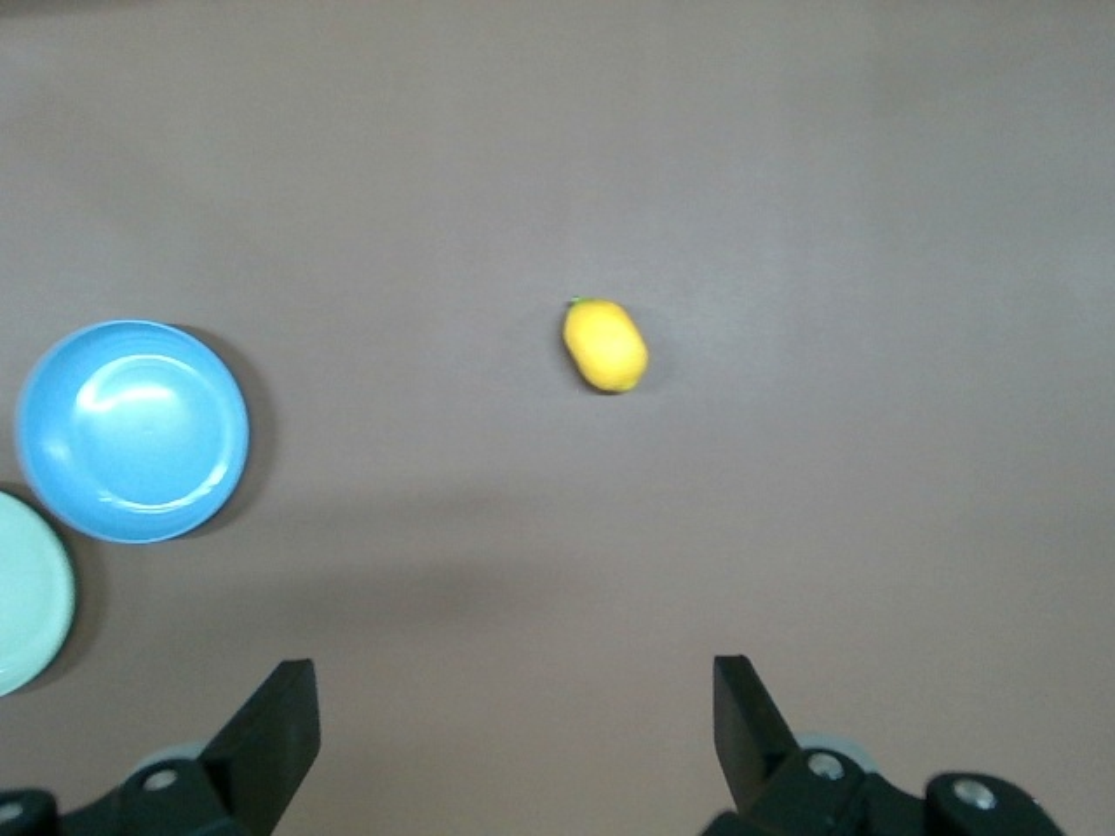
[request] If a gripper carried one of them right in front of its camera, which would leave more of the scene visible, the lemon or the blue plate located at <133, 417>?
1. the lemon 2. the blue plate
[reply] 1
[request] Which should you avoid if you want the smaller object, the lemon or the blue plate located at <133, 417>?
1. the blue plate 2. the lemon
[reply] 1
